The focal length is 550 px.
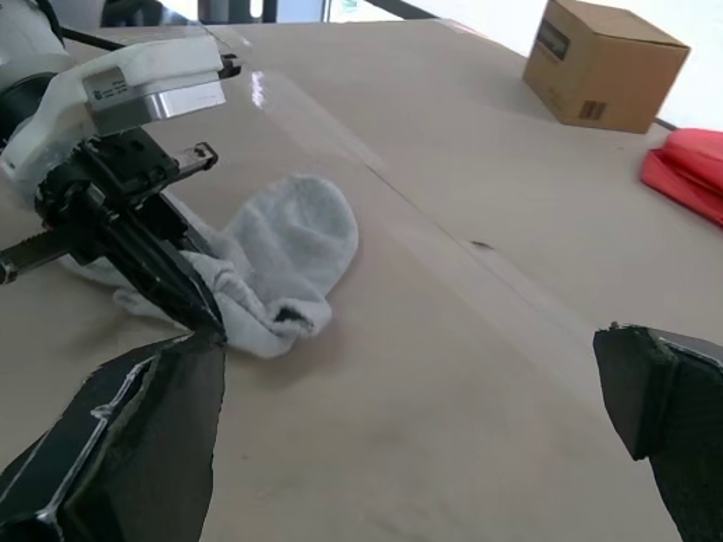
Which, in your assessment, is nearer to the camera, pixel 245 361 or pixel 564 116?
pixel 245 361

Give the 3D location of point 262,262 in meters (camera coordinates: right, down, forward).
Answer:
(-0.056, -0.004, 0.305)

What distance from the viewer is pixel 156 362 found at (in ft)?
0.255

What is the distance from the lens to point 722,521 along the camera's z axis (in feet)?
0.229

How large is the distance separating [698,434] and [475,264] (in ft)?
0.909

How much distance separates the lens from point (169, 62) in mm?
204

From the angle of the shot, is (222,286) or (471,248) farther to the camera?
(471,248)

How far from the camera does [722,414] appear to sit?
0.228 feet

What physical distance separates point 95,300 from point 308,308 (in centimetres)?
10.5

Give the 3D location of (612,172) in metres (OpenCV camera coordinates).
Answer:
(0.233, -0.092, 0.506)

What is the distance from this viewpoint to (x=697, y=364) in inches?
2.94

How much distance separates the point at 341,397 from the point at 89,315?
0.415ft

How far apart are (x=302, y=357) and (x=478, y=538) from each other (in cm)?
10.9

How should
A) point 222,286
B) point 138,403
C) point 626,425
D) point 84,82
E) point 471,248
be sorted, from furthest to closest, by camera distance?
point 471,248
point 222,286
point 84,82
point 626,425
point 138,403

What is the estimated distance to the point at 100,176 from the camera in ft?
0.759

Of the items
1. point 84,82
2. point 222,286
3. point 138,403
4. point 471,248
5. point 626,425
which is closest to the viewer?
point 138,403

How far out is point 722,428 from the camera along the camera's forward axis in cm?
7.0

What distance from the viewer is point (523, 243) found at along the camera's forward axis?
0.379 meters

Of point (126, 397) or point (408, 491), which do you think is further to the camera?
point (408, 491)

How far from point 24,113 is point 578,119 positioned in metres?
0.522

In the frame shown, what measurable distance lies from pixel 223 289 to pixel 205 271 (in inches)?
0.48

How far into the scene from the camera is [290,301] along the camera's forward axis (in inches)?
10.73

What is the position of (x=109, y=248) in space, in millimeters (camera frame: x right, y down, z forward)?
(-113, -10, 243)
